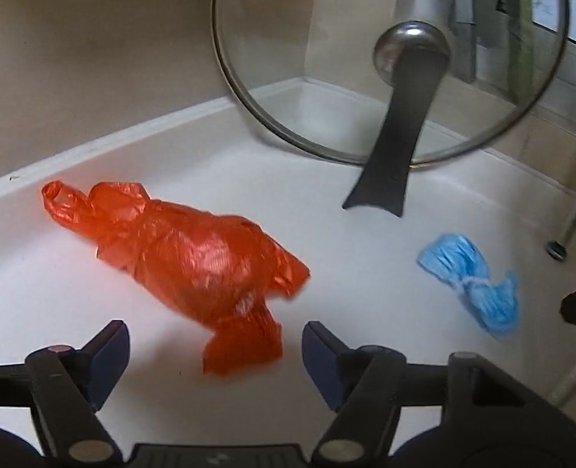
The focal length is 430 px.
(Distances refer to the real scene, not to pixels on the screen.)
the spot at [117, 112] to the spot at [561, 297] dist: 0.423m
the crumpled orange plastic bag @ [193, 258] range from camera: 0.228m
3D distance between the spot at [477, 148] and the knotted blue plastic bag @ [470, 283]: 0.208m
the knotted blue plastic bag @ [470, 283] z-depth: 0.298m
d(the spot at [220, 421], the crumpled orange plastic bag @ [193, 258]): 0.088m
range to the spot at [117, 112]: 0.298m
the spot at [143, 42] / the spot at [7, 186] distance: 0.147m
depth to the spot at [561, 297]: 0.345m
